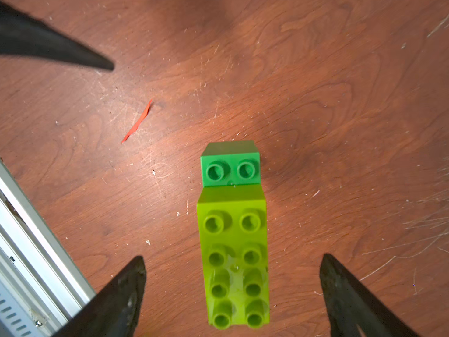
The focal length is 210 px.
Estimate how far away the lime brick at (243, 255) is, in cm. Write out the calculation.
True size ≈ 3.2 cm
Edge pixels: (201, 257), (267, 255)
Size in pixels = √((267 - 201)² + (257 - 255)²) = 66 px
Distance from the camera = focal length × true size / size in pixels = 210 × 3.2 / 66 = 10.2 cm
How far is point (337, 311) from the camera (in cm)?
8.2
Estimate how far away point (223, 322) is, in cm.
10.6
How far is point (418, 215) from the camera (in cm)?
26.8
